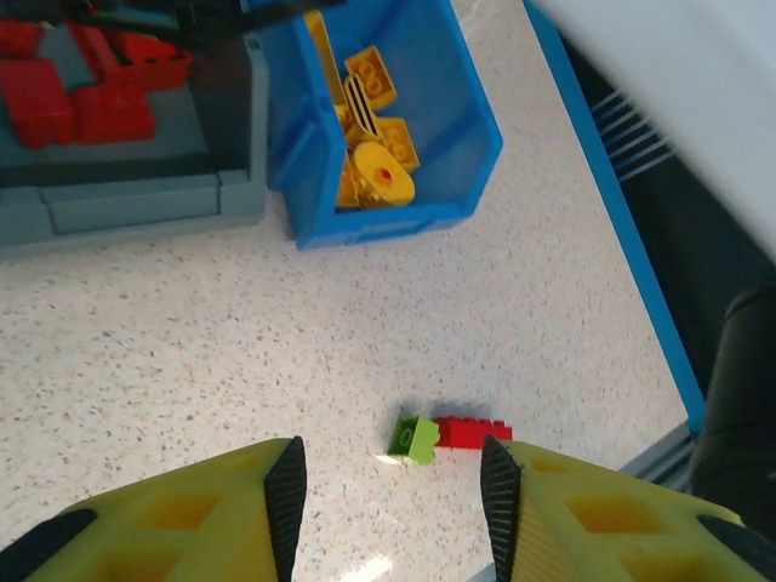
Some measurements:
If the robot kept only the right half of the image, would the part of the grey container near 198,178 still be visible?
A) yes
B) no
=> B) no
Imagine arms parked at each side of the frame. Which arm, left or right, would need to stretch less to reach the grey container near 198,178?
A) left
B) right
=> A) left
